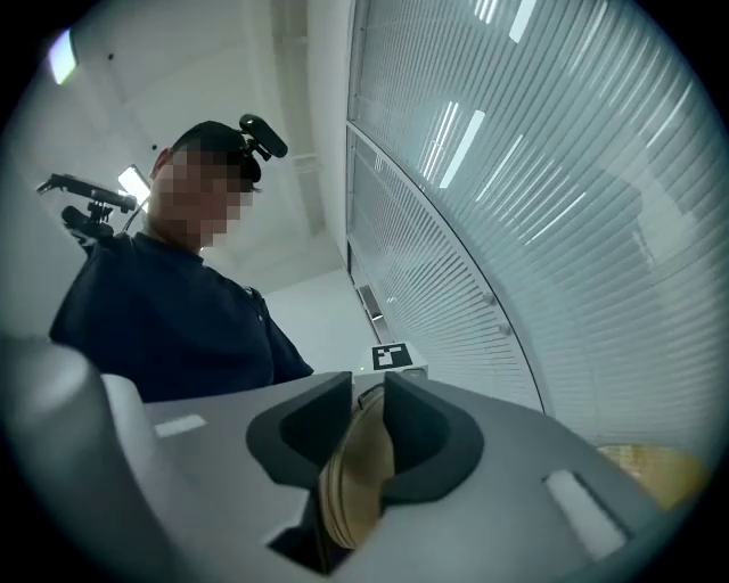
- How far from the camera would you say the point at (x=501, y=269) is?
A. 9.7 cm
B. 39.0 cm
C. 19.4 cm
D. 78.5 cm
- B
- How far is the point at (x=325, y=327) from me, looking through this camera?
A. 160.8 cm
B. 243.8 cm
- B
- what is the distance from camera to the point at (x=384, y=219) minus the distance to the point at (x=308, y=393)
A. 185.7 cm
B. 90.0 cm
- B
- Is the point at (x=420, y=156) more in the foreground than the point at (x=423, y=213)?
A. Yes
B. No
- A
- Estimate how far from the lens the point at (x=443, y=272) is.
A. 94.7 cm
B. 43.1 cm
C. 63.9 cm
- C
